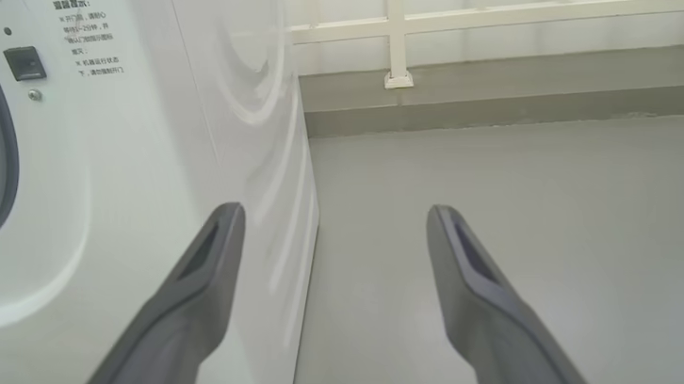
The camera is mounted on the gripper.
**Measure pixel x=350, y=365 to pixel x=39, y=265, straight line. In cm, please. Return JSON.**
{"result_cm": 39.4}

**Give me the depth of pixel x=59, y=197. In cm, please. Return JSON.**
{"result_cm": 35.5}

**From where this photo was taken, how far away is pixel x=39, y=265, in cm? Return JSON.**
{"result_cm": 39.8}

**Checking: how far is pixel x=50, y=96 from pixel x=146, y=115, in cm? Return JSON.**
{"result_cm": 7.9}

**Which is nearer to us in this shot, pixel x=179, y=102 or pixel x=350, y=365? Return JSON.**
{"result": "pixel x=179, y=102"}

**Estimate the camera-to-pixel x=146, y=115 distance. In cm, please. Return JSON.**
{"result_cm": 29.0}

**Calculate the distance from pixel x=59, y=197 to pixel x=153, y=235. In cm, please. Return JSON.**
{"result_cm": 8.5}

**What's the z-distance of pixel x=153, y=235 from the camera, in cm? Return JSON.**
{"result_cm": 34.7}

